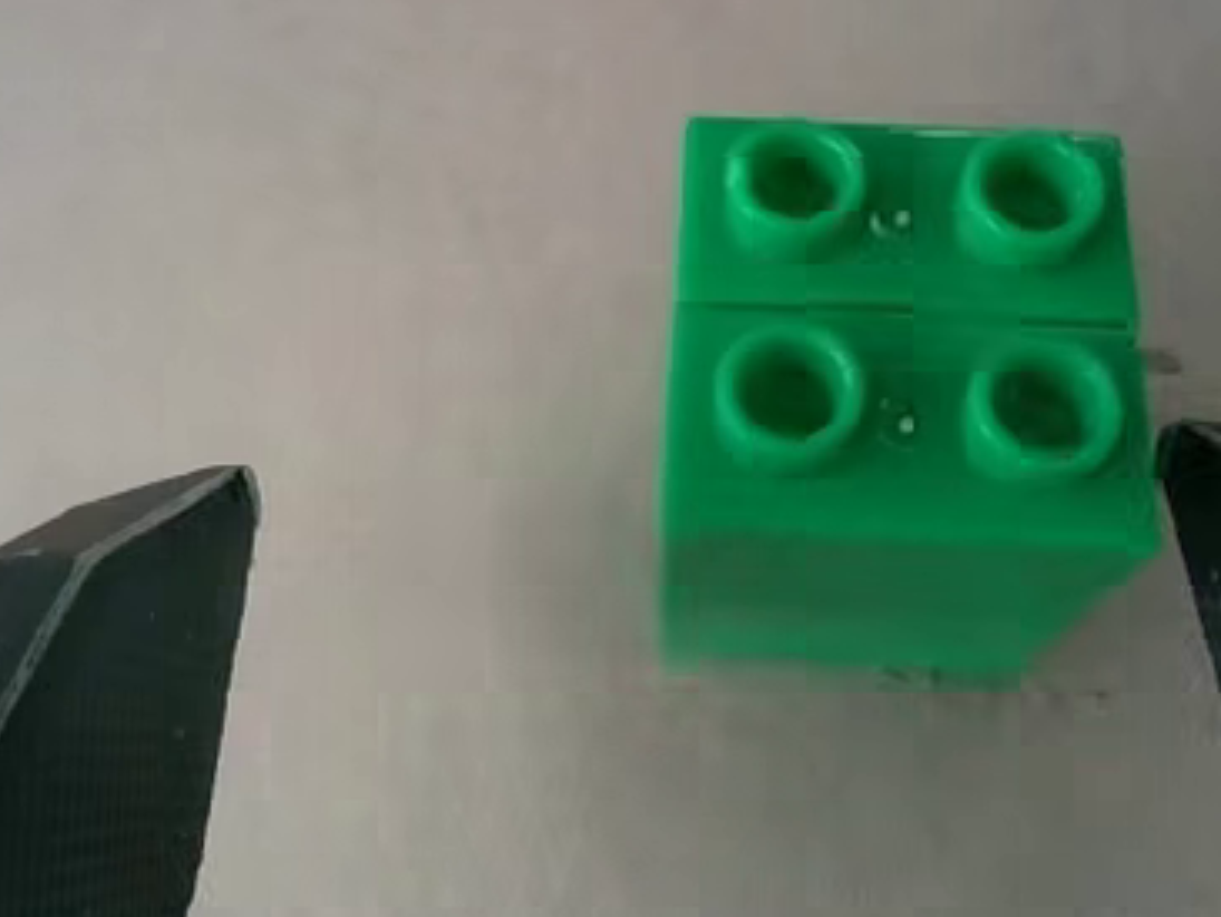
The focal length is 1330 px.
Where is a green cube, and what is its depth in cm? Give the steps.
Pixel: (898, 389)
Opposite edges: (667, 391), (1148, 415)
Span in the image = √((1148 - 667)² + (415 - 391)²) = 482 px
Real span ≈ 3.1 cm
Depth = focal length · real span / span in the image = 1330 · 3.1 / 482 = 8.6 cm
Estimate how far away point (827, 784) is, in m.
0.10
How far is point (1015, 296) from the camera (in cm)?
8.8
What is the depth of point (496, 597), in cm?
11.1
